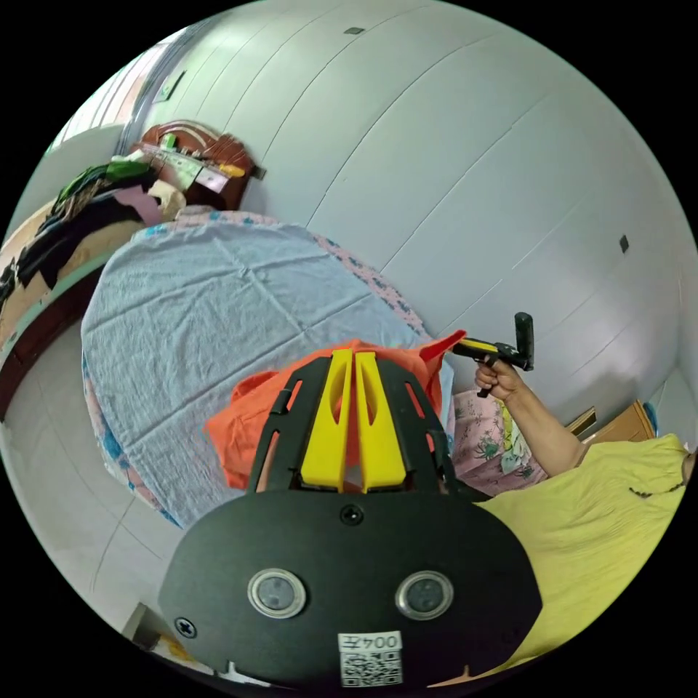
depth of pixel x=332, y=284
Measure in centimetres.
97.1 cm
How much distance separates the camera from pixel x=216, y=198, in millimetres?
1173 mm
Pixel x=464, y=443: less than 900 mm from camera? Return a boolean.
false
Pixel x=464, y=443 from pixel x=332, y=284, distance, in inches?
59.5 in
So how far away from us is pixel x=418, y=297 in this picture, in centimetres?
150.2 cm
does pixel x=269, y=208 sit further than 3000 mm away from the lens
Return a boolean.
false
